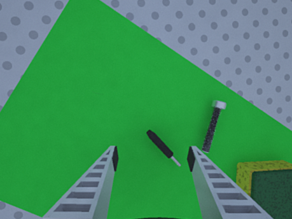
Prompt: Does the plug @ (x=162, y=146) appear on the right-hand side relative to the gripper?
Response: yes

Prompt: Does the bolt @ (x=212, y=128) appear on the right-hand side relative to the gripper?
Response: yes

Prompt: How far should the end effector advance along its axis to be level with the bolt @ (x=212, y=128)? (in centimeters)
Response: roughly 4.1 cm

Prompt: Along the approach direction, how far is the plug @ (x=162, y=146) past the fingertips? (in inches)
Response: roughly 1.0 in

